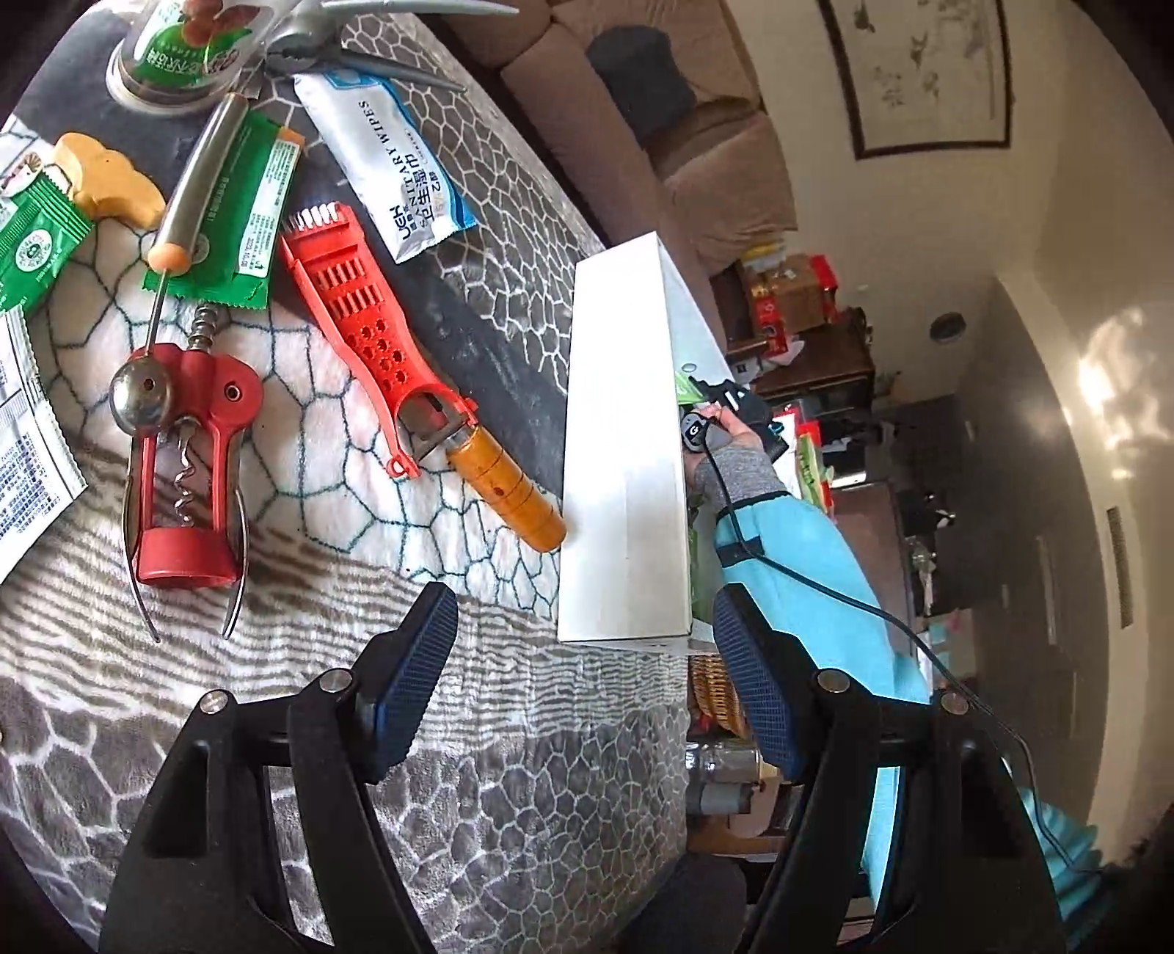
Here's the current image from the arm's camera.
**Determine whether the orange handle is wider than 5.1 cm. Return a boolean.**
false

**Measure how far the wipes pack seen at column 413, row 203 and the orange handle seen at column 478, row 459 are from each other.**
16.2 cm

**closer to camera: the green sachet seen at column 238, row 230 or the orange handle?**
the green sachet

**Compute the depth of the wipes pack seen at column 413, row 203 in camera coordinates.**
22.5 cm

